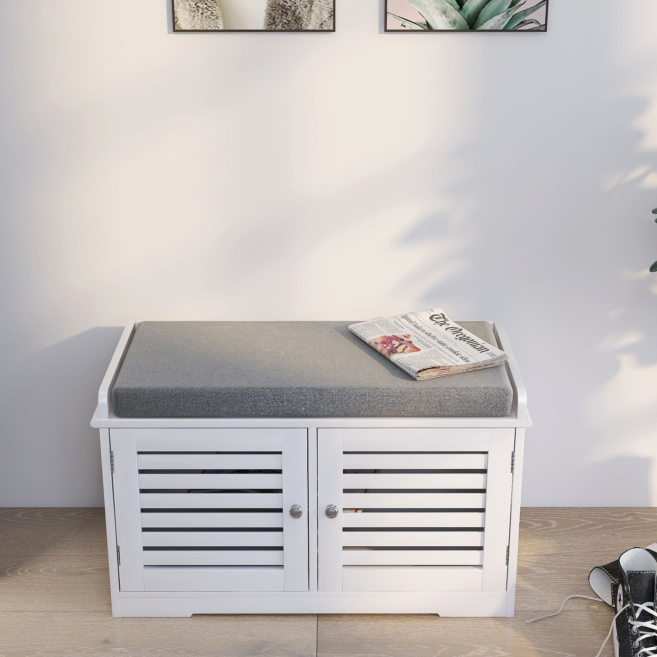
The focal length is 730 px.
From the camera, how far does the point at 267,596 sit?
64.2 inches

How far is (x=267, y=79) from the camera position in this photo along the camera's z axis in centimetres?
176

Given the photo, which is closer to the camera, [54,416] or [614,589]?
[614,589]

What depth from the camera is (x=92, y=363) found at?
6.41ft

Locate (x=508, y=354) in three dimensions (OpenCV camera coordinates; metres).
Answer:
(0.41, 0.06, 1.66)

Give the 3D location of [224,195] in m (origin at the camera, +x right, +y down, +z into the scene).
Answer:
(-0.26, -0.33, 1.83)

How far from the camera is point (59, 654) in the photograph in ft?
5.05

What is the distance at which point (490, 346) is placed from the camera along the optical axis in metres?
1.64

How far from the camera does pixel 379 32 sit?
1729 mm

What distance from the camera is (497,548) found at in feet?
5.23

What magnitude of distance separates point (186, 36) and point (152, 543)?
116 cm

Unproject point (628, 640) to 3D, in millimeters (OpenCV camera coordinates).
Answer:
(610, 634, 1493)

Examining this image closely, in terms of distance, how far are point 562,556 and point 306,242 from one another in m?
1.03

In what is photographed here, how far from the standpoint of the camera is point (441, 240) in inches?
73.6

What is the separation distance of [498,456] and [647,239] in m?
0.75

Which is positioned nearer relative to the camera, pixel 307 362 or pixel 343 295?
pixel 307 362

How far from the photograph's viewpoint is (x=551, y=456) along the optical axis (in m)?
2.04

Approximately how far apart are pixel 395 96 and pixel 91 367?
1050 mm

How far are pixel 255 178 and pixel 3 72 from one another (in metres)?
0.64

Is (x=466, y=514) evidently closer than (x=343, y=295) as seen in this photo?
Yes

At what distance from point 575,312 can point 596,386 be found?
22 centimetres
